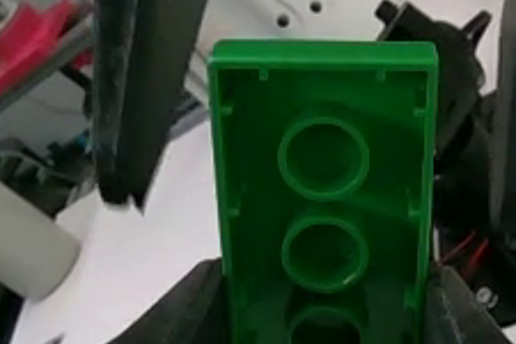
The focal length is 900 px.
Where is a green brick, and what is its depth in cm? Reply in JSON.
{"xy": [324, 122], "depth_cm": 12.5}
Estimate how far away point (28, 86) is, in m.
1.458
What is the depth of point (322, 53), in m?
0.124
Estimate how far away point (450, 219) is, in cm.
55.2
